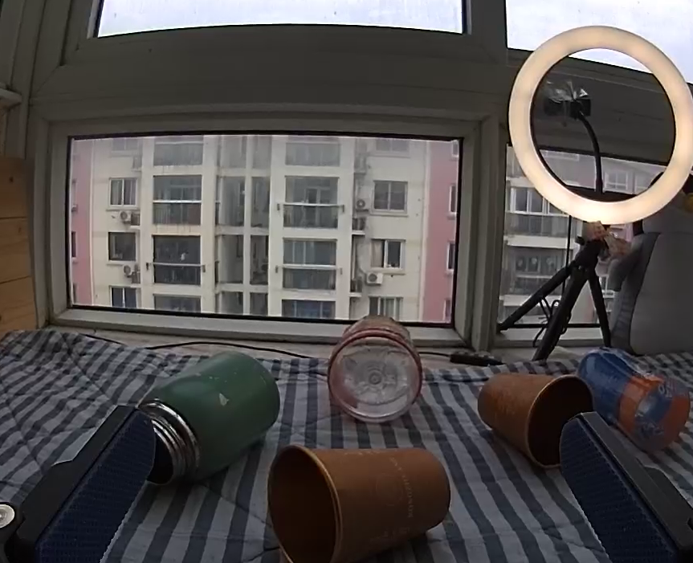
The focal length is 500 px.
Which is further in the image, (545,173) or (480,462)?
(545,173)

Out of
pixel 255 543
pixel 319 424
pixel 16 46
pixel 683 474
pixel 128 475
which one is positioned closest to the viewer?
pixel 128 475

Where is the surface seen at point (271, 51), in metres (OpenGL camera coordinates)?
(-0.109, 0.327, -0.648)

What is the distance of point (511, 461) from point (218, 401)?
0.757 ft

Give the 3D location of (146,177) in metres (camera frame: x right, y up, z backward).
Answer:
(-0.321, 0.163, -0.735)

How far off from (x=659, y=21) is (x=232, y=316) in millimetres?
936

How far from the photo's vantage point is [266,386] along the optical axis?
0.383m

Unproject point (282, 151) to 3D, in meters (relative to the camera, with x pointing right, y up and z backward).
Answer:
(-0.098, 0.196, -0.727)

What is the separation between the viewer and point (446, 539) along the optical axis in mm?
267

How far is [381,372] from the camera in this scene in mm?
439

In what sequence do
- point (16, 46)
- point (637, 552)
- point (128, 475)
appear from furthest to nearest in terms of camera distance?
point (16, 46) → point (128, 475) → point (637, 552)

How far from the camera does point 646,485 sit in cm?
7.3

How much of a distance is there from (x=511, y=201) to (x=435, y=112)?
0.611 feet

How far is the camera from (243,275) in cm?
76.1

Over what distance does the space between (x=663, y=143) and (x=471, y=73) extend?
344 mm

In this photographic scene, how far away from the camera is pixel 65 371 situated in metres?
0.499

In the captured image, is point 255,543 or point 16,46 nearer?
point 255,543

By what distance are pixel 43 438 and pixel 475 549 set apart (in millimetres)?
339

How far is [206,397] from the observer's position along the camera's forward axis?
328 mm

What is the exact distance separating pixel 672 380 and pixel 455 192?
0.455 m

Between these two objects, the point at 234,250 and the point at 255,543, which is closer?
the point at 255,543

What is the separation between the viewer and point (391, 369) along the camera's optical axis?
43.8 cm

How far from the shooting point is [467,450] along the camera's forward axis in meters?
0.385
